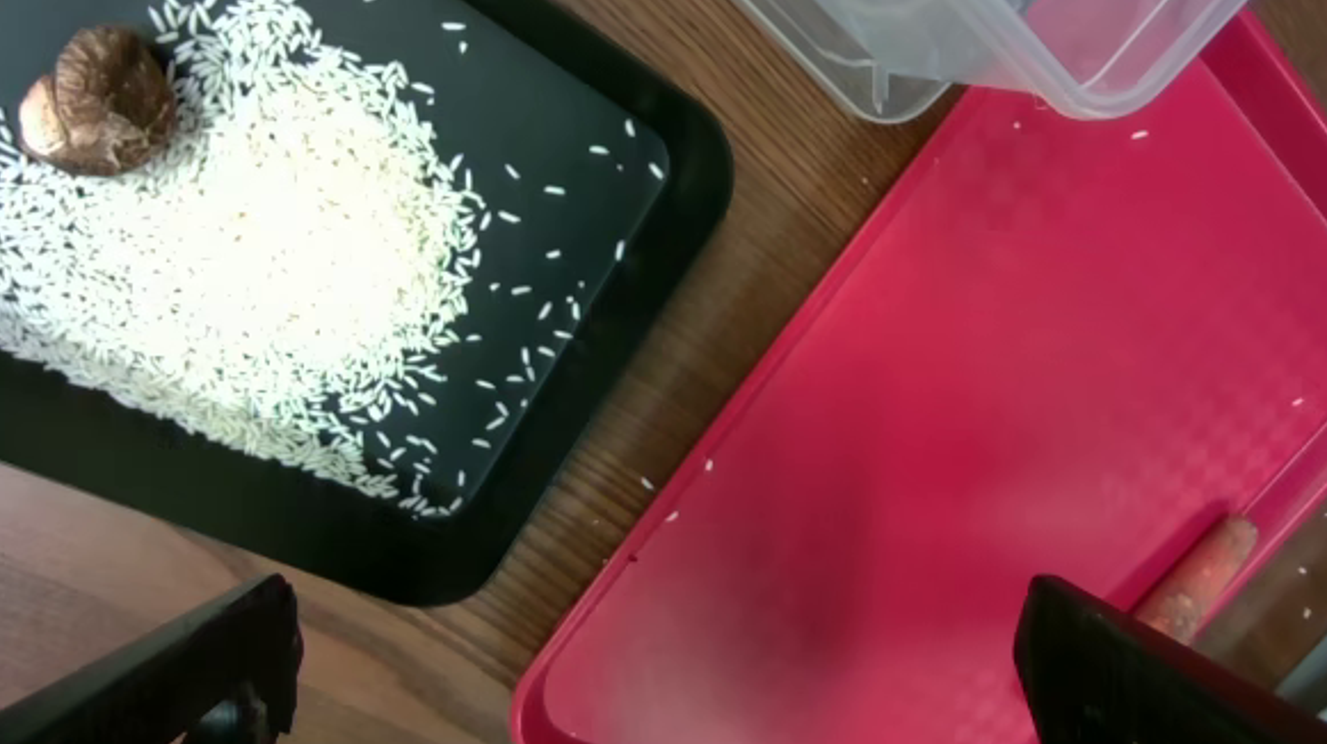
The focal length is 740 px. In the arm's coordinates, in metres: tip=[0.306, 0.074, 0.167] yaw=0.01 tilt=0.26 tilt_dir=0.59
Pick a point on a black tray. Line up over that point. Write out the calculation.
Black tray: pixel (542, 90)
Where the gripper would land: (552, 293)
Offset right in the image: about -0.001 m
Offset up in the image: about 0.067 m
Image right, in the arm's axes = (cos(yaw), sin(yaw)) = (cos(0.01), sin(0.01)) = (1.000, 0.010)
Image up, in the arm's axes = (-sin(yaw), cos(yaw)) = (-0.010, 1.000)
Move = offset right * image right + offset up * image up = -0.001 * (1.000, 0.010) + 0.067 * (-0.010, 1.000) = (-0.002, 0.067) m
New position = tip + move = (0.306, 0.074) + (-0.002, 0.067) = (0.304, 0.141) m
Distance to move = sqrt((-0.002)^2 + 0.067^2) = 0.067 m
Lined up to begin with (within 0.02 m)? 0.067 >= 0.02, so no
